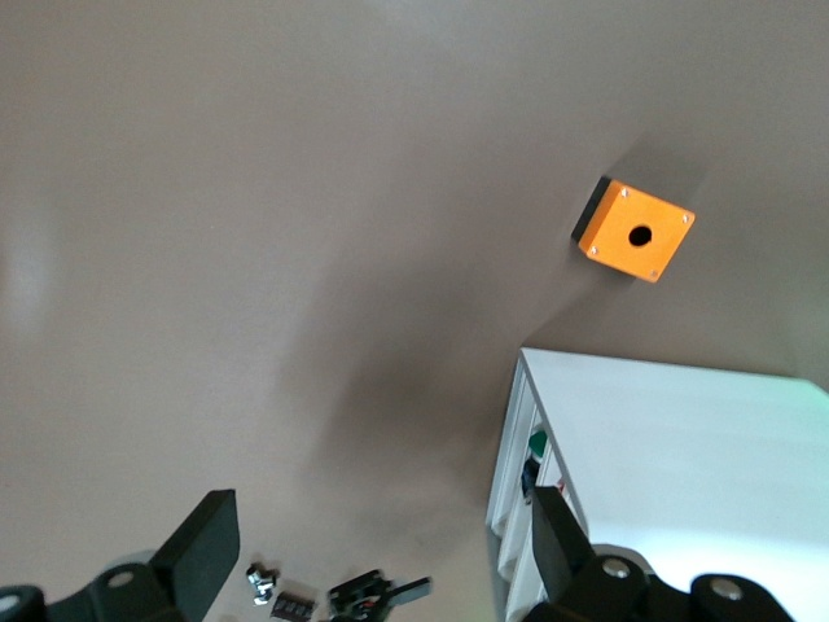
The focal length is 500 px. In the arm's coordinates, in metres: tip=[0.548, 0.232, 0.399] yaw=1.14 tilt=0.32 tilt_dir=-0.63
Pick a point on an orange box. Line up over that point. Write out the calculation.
Orange box: pixel (628, 230)
Going straight down, the gripper lands at: (428, 210)
Gap right in the picture ≈ 0.189 m
Gap up in the picture ≈ -0.004 m
Picture right, in the arm's axes = (cos(yaw), sin(yaw)) = (cos(1.14), sin(1.14)) = (0.418, 0.909)
Picture up, in the arm's axes = (-sin(yaw), cos(yaw)) = (-0.909, 0.418)
Move = gap right × picture right + gap up × picture up = 0.189 × (0.418, 0.909) + (-0.004) × (-0.909, 0.418) = (0.083, 0.170) m
New position = tip + move = (0.548, 0.232) + (0.083, 0.170) = (0.631, 0.402) m
Length of the move = √(0.083² + 0.170²) = 0.189 m
Lined up before the move (within 0.02 m)? 0.189 ≥ 0.02, so no
